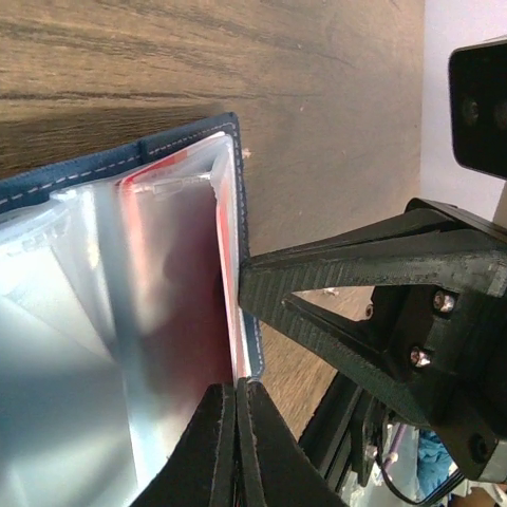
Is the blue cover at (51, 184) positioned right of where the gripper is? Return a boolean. false
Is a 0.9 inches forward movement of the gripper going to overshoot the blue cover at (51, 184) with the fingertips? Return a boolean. true
